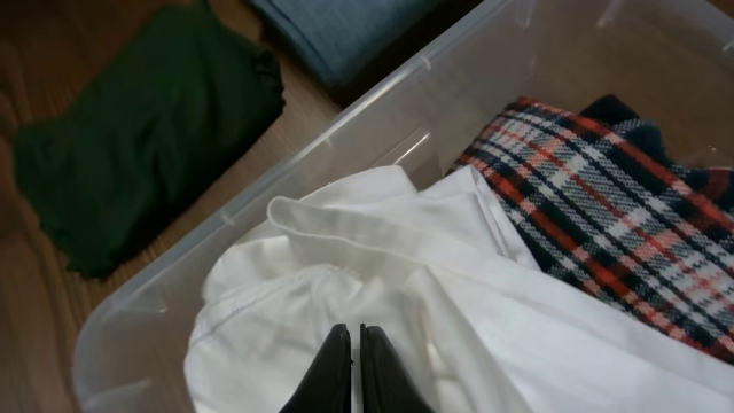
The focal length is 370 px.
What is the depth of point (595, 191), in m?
0.142
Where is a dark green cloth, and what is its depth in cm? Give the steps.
Position in the image: (137, 149)
Edges: (40, 225), (252, 42)
Apparent span = √((252 - 40)² + (225 - 42)²) = 280 px
Real span ≈ 22.9 cm
Distance = focal length × real span / apparent span = 370 × 22.9 / 280 = 30.3 cm
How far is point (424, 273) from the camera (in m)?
0.148
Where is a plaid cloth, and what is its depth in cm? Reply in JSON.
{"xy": [607, 218], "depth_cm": 14.1}
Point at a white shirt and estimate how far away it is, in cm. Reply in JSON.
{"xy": [343, 286], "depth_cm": 15.4}
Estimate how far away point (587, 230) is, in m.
0.144
